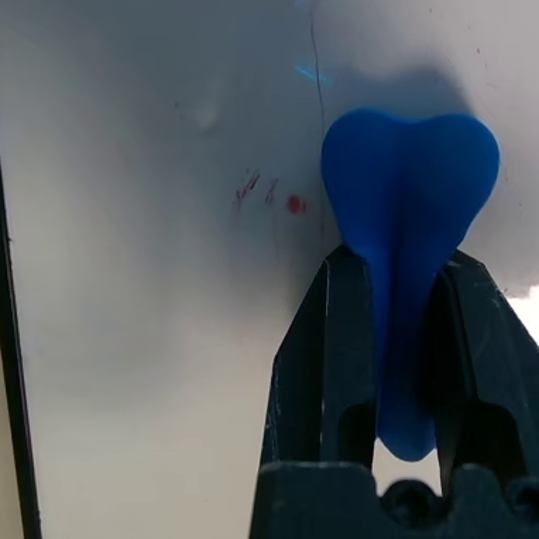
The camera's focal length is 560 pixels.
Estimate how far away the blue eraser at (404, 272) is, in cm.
11.7
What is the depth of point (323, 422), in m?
0.076
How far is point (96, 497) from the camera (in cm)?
16.0
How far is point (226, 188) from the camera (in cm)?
13.2
